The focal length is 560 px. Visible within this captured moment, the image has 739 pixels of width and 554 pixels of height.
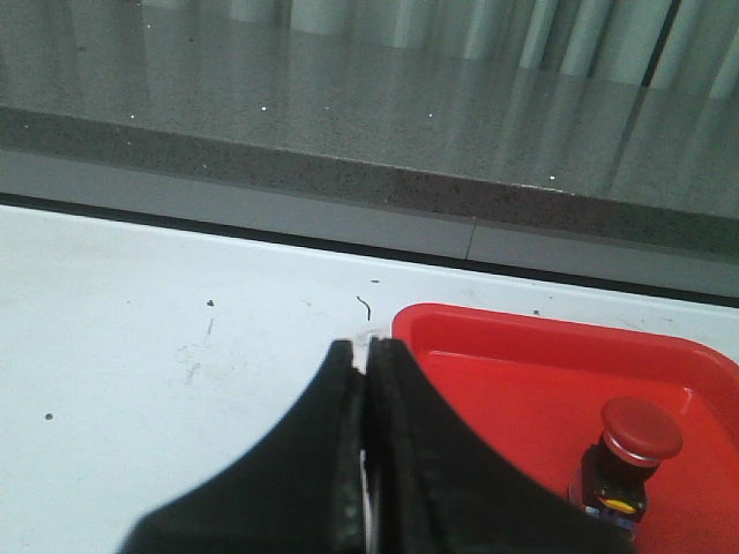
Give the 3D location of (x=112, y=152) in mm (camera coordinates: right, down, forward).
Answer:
(-236, -90, 523)

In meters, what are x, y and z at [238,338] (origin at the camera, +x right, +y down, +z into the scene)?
(-0.098, 0.065, 0.422)

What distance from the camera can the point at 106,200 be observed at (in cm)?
55.1

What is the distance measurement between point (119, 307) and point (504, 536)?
0.43 meters

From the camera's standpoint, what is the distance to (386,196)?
20.77 inches

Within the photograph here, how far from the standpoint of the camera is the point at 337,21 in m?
1.06

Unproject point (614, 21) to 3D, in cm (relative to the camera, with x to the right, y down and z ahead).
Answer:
(46.8, -44.0, 109.3)

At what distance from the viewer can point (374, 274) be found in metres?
0.53

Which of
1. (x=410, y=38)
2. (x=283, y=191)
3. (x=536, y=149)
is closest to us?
(x=283, y=191)

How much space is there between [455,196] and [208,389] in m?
0.28

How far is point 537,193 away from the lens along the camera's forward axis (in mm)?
515

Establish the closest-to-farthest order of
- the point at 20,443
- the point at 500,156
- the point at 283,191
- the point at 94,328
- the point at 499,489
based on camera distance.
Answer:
1. the point at 499,489
2. the point at 20,443
3. the point at 94,328
4. the point at 283,191
5. the point at 500,156

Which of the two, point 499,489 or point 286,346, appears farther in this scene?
point 286,346

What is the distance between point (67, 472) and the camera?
304mm

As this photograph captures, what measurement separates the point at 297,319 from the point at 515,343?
0.17 metres

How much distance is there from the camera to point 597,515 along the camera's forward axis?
0.30 meters

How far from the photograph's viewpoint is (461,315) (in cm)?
43.4

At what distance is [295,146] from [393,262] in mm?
145

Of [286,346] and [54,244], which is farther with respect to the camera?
[54,244]

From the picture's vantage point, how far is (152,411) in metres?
0.35

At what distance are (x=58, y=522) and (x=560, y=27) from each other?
112.9 centimetres

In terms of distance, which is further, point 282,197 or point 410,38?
point 410,38

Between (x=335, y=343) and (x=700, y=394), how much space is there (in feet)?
1.35
